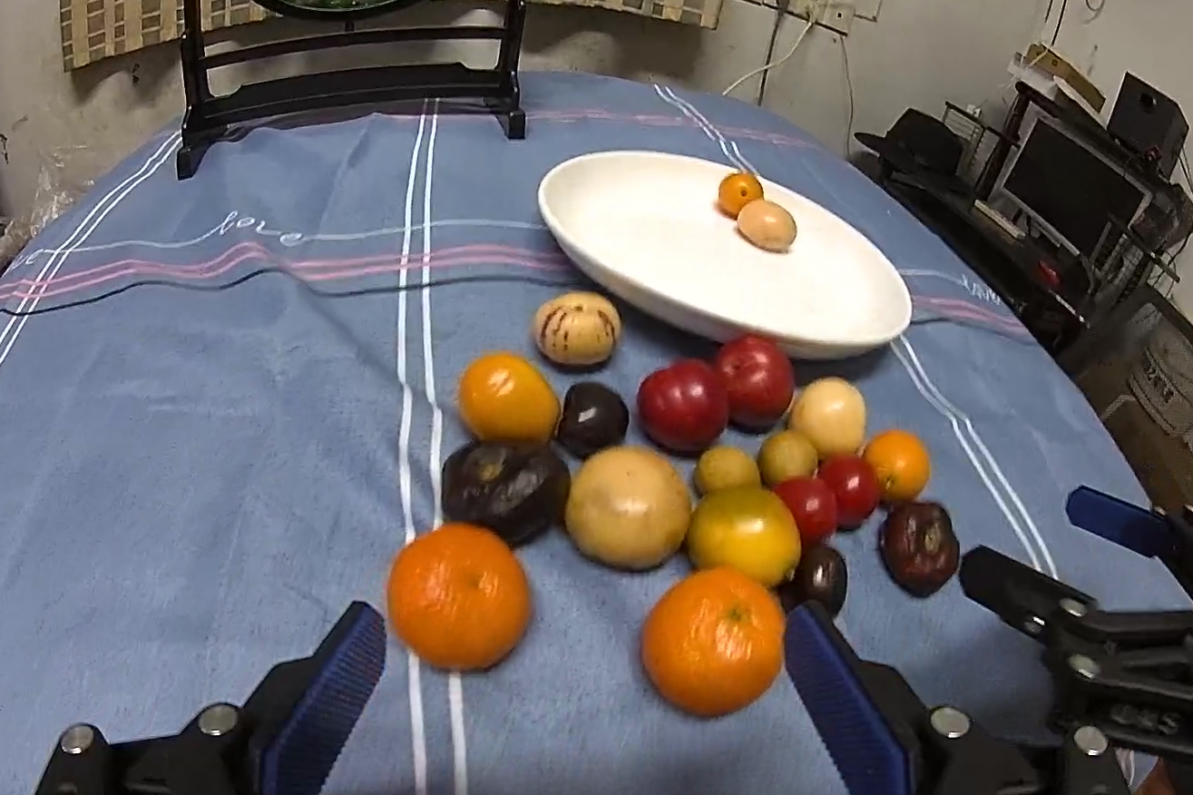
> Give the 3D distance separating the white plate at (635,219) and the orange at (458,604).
about 31.3 cm
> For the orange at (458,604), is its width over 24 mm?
yes
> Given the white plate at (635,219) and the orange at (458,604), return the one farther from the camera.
the white plate
